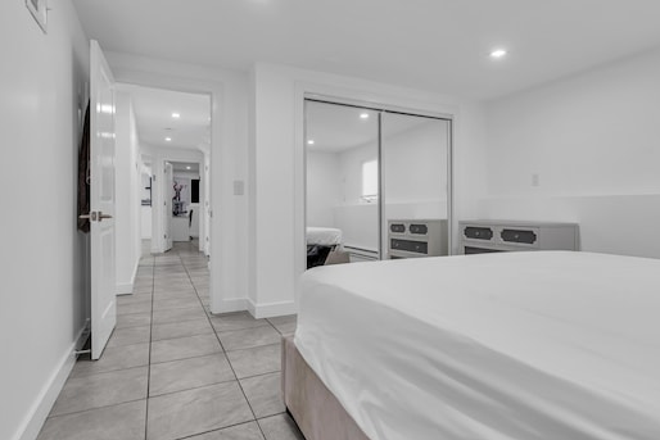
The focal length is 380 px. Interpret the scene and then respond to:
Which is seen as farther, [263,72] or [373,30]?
[263,72]

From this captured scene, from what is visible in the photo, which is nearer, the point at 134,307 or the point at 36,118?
the point at 36,118

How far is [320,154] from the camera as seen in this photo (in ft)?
12.4

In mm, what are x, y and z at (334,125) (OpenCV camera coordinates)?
(51, -965, 3824)

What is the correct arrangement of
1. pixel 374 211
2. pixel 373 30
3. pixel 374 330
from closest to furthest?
pixel 374 330, pixel 373 30, pixel 374 211

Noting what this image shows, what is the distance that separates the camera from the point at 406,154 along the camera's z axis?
415cm

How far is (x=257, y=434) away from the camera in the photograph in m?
1.67

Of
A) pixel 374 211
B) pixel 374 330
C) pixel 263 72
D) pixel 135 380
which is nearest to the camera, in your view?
pixel 374 330

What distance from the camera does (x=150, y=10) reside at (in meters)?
2.53

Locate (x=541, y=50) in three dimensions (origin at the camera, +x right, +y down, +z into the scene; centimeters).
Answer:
(174, -140, 301)

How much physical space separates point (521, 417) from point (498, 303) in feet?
1.32

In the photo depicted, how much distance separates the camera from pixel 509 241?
366cm

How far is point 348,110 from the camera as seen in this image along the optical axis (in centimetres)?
383

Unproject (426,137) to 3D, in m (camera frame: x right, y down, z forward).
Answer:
(1.11, -0.94, 4.28)

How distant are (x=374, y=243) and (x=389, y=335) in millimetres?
3128

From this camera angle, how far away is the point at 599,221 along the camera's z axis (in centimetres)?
326

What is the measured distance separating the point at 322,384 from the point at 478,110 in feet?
13.5

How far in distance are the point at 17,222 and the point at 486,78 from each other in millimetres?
3801

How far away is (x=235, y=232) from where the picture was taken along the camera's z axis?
3634mm

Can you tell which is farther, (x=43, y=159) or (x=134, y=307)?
(x=134, y=307)

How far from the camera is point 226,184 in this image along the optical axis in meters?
3.60

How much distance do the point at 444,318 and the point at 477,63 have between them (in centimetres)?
313

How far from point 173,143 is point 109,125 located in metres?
5.51
